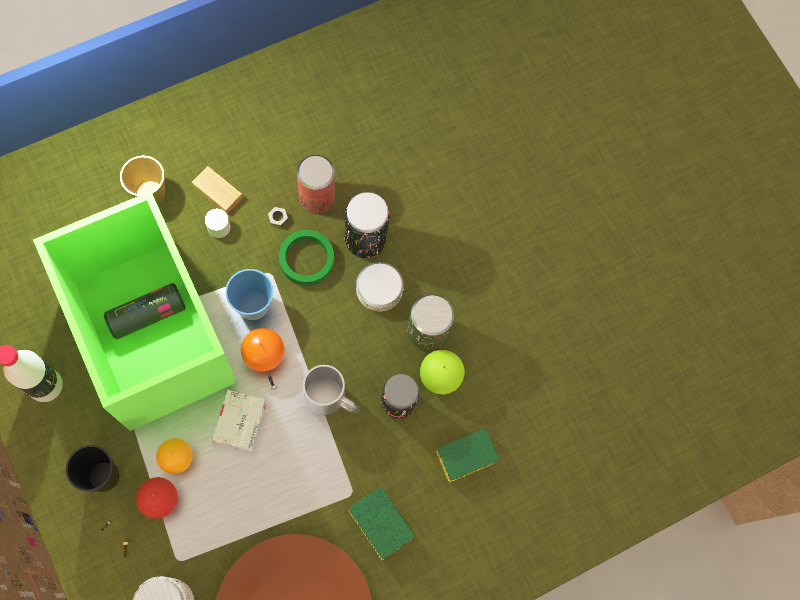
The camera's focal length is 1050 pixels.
distance the nut at (274, 213) to the cup at (143, 177):
0.25 meters.
camera range to the sponge at (381, 523):
1.77 meters.
Distance (the can at (316, 183), the spot at (482, 433)):
0.52 meters.
the sponge at (381, 523) ↔ the spot at (19, 516) distance:
0.99 meters.
the can at (316, 183) z distance from camera:
1.84 meters.
the spot at (19, 516) observed depth:
2.32 meters.
